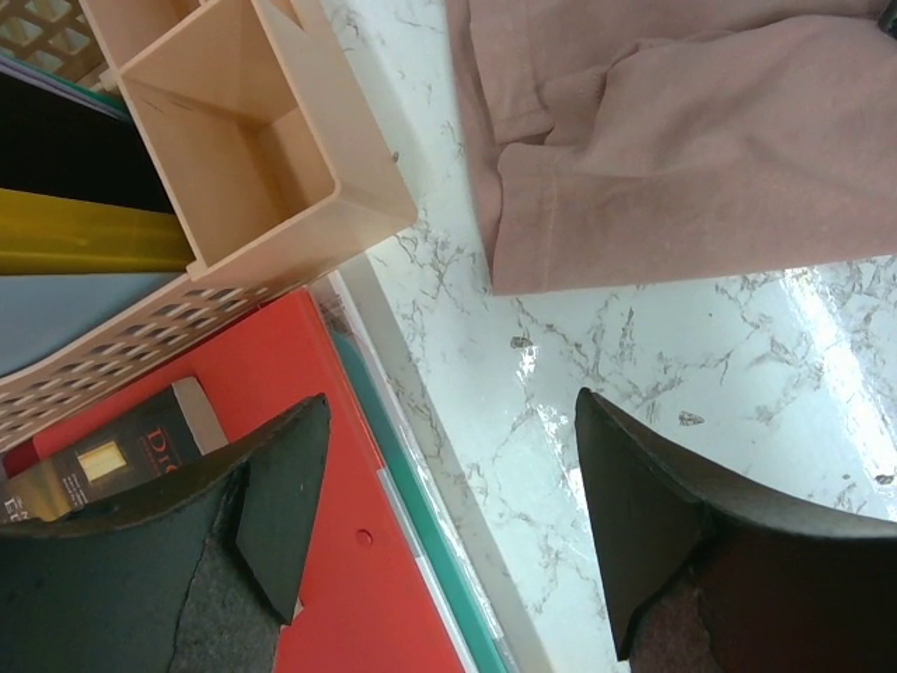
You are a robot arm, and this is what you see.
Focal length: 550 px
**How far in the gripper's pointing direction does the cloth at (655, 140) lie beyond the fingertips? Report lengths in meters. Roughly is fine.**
0.12 m

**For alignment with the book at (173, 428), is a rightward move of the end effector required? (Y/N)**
N

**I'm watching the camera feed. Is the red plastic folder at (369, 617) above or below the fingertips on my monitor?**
below

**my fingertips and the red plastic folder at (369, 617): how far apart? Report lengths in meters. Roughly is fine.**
0.16 m

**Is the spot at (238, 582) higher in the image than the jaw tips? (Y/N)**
N

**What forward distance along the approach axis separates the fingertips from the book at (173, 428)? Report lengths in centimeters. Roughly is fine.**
5 cm

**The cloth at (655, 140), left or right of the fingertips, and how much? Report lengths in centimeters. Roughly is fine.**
8 cm to the right

